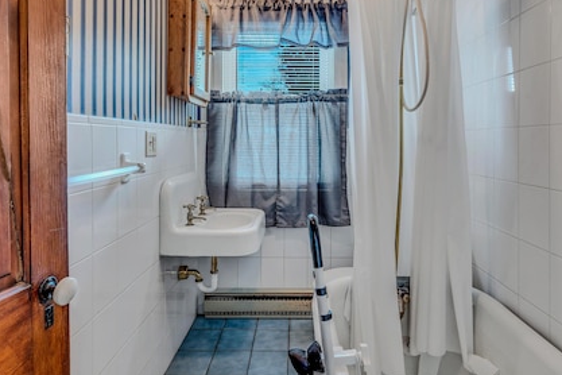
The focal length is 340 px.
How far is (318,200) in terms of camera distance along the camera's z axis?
228cm

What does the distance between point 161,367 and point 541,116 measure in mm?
1976

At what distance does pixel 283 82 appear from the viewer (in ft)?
7.47

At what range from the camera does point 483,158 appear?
1.46 meters

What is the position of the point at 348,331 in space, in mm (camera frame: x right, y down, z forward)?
(311, 634, 1599)

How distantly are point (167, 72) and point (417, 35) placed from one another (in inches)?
49.0

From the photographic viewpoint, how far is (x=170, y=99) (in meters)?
1.80

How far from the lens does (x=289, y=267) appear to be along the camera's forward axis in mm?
2361

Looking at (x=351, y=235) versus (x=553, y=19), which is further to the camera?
(x=351, y=235)

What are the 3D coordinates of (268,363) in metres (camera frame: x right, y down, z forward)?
(-0.05, 0.91, 1.91)

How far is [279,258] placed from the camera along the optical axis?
2363 mm

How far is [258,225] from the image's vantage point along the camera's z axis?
6.19 feet

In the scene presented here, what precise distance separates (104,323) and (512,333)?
4.65 ft

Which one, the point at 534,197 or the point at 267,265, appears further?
the point at 267,265

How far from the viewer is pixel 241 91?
7.45ft

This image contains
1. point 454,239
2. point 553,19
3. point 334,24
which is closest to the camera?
point 553,19

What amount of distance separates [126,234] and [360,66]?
1.14m

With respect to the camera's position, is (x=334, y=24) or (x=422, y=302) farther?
(x=334, y=24)

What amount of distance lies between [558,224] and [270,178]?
1.56 m

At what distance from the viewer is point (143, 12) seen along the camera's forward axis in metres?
1.49

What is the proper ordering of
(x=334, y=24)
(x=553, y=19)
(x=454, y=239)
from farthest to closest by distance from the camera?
(x=334, y=24)
(x=454, y=239)
(x=553, y=19)

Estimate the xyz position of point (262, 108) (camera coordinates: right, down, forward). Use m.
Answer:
(-0.12, -0.54, 2.23)

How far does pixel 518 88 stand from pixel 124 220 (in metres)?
1.59
